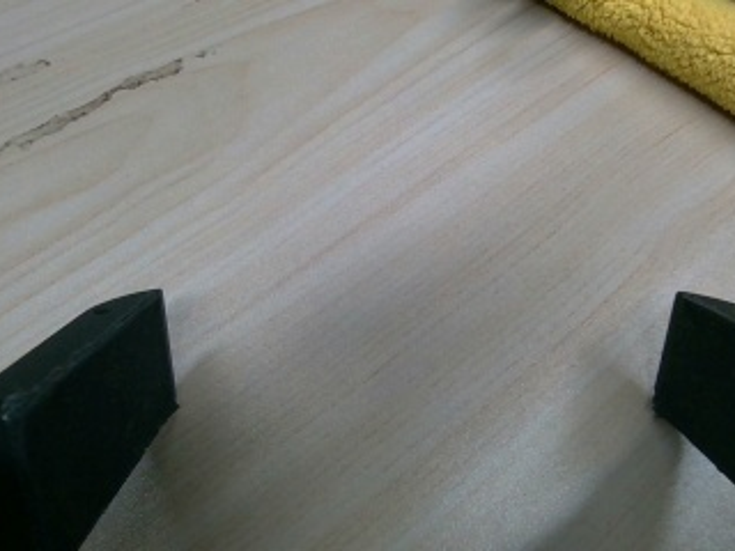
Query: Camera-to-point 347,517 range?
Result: 8.8 centimetres
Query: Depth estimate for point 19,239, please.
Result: 11.4 centimetres
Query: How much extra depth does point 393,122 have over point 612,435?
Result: 3.5 centimetres
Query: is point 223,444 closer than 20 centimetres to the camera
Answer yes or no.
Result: yes
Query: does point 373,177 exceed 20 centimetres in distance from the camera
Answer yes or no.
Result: no
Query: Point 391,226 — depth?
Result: 11.5 centimetres
